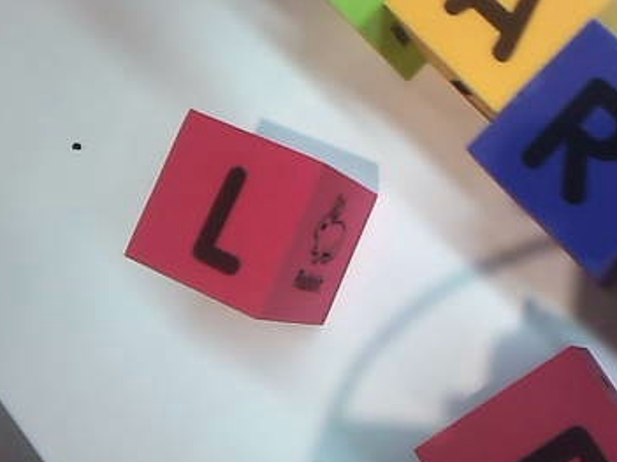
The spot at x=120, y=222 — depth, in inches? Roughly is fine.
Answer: Somewhere near 13 inches.
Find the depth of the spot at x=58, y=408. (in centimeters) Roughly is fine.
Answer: Roughly 32 centimeters from the viewpoint.
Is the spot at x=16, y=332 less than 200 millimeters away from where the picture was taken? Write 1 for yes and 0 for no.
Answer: 0
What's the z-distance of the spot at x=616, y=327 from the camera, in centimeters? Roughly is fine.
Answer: I'd estimate 24 centimeters.
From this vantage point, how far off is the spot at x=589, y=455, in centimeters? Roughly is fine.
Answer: I'd estimate 19 centimeters.
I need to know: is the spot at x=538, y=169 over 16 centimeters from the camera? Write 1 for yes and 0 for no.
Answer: 1
